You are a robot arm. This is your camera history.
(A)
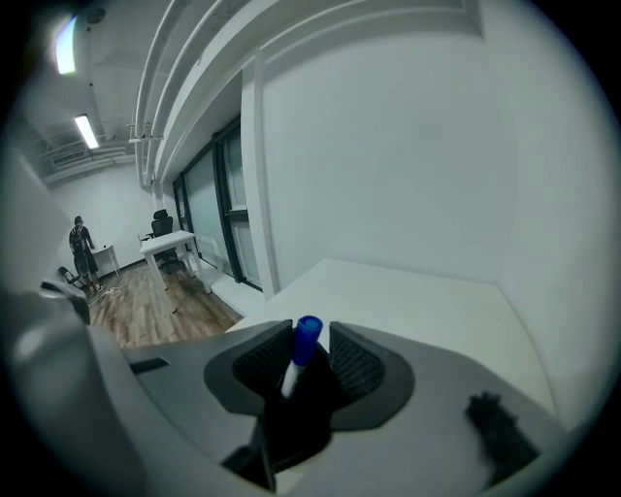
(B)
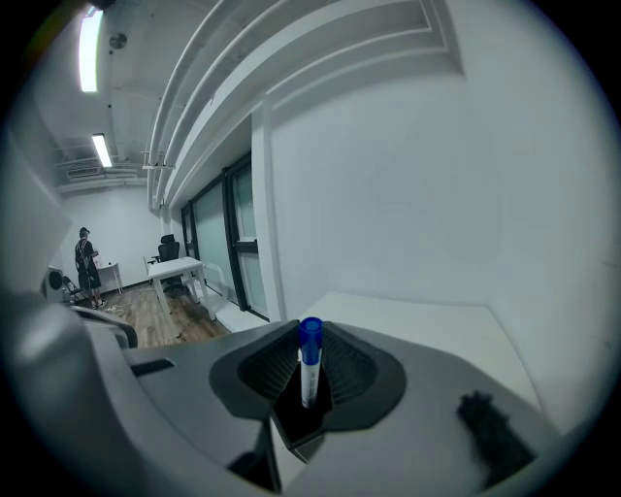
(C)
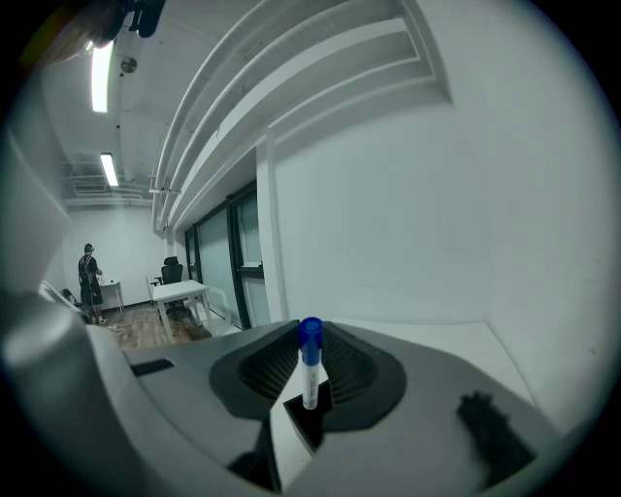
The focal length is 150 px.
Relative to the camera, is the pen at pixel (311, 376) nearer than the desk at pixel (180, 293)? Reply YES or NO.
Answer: YES.
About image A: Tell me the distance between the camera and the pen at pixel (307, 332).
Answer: Approx. 9.9 cm.
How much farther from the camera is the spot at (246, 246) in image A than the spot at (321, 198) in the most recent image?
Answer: 76.6 cm.
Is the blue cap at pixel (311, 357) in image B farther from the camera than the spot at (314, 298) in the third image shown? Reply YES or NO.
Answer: NO.
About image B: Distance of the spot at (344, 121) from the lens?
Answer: Approx. 44.3 cm.
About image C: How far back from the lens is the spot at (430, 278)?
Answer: Approx. 40.4 cm.
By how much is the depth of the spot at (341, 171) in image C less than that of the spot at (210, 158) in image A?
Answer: 73.8 cm.
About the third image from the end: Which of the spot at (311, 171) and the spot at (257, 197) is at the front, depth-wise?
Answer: The spot at (311, 171).
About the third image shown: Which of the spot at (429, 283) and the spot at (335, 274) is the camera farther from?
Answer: The spot at (335, 274).
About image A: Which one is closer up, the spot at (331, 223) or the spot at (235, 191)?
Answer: The spot at (331, 223).
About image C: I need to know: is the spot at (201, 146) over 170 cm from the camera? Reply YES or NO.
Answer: NO.
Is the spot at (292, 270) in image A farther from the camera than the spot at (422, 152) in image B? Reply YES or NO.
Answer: YES.
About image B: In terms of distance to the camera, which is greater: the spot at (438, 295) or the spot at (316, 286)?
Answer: The spot at (316, 286).
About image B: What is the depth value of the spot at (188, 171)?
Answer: Approx. 144.5 cm.
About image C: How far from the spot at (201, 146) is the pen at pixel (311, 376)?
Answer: Approx. 145.2 cm.
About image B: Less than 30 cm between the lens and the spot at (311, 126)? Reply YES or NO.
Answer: NO.
